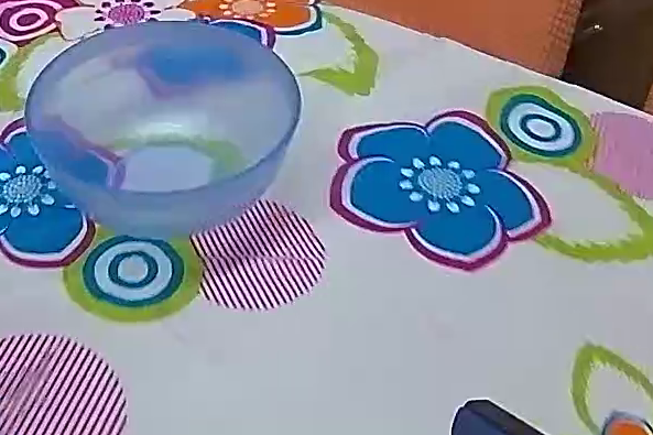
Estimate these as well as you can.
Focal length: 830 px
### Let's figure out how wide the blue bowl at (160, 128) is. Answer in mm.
98 millimetres.

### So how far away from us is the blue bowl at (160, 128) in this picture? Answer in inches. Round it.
14 inches.

